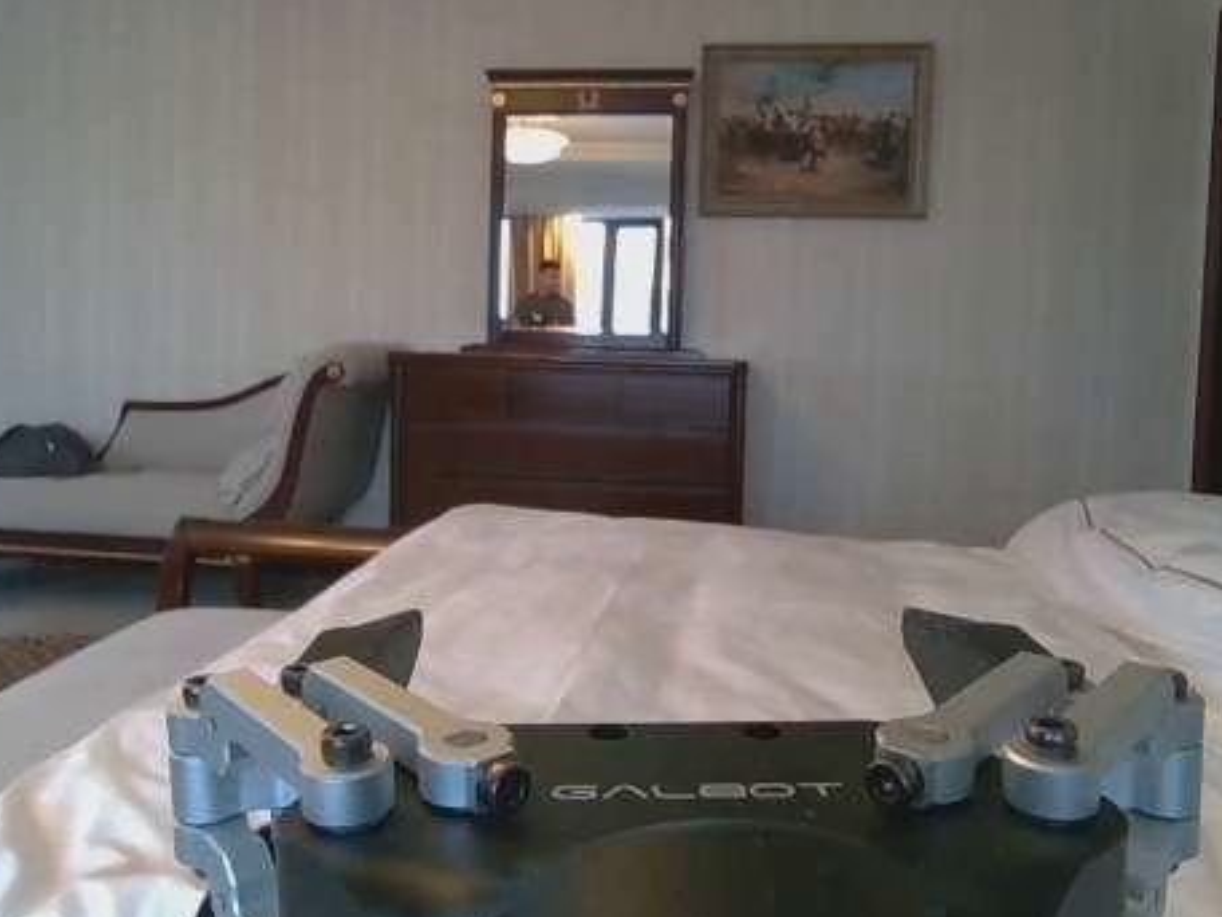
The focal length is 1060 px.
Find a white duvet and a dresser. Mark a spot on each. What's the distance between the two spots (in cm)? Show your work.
White duvet: pixel (33, 899), depth: about 62.0 cm
Dresser: pixel (505, 427), depth: about 327.6 cm
Difference across the image: about 17.8 cm
Depth difference = 327.6 - 62.0 = 265.6 cm
Distance = sqrt(difference across the image^2 + depth difference^2) = sqrt(17.8^2 + 265.6^2) = 266.2 cm
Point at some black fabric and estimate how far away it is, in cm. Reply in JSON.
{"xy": [28, 449], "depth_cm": 358.1}
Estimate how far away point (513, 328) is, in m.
3.667
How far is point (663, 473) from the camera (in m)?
3.216
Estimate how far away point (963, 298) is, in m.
3.511
